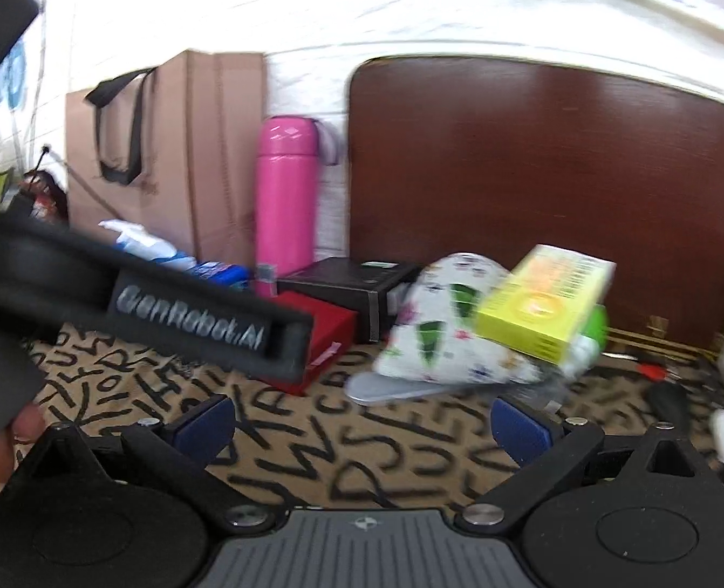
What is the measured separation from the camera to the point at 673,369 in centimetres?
26.4

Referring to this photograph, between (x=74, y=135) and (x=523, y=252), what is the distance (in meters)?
0.603

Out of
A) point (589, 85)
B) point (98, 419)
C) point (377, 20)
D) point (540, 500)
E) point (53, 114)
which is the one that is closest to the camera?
point (540, 500)

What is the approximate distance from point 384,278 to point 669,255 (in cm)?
25.6

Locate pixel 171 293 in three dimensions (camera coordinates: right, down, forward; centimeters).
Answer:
(-4.3, 0.0, 8.5)

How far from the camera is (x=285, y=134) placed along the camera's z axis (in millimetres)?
368

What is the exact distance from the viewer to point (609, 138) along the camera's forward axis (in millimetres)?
269

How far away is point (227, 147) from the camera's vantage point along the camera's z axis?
1.294 ft

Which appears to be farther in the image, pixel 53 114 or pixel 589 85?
pixel 53 114

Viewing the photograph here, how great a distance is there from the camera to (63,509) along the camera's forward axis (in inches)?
1.84

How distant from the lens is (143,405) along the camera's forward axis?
252 mm

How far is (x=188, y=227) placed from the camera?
1.235ft

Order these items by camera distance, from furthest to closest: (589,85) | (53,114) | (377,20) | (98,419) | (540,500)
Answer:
(53,114), (377,20), (589,85), (98,419), (540,500)

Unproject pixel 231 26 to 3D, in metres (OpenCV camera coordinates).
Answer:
(-0.162, -0.332, 0.402)

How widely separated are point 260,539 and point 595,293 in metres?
0.273

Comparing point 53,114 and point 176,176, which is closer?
point 176,176

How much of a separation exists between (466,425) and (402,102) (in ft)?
0.925

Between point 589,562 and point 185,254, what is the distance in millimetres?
419

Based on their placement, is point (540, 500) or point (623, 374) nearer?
point (540, 500)

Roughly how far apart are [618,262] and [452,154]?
0.176 meters

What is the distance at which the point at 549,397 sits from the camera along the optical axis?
9.79 inches

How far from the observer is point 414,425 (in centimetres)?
24.4

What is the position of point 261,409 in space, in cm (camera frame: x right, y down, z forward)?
(-6.7, 7.6, 25.7)
